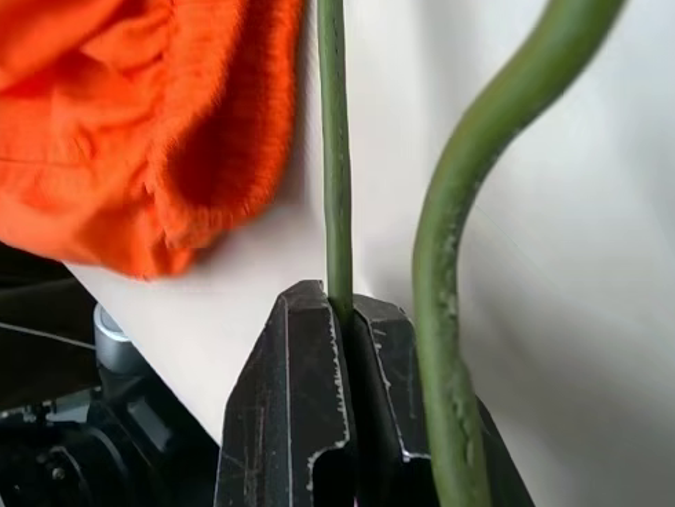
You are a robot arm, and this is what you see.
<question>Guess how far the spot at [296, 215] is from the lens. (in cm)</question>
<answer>The depth is 13.1 cm.</answer>
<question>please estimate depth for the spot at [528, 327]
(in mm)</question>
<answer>Approximately 104 mm.</answer>
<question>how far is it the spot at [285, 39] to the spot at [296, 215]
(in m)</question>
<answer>My estimate is 0.040 m.</answer>
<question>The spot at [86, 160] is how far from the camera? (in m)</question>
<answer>Roughly 0.156 m from the viewpoint.</answer>
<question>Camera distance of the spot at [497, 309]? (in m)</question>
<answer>I'd say 0.107 m.</answer>
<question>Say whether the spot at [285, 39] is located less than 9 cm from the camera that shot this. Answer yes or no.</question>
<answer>no</answer>
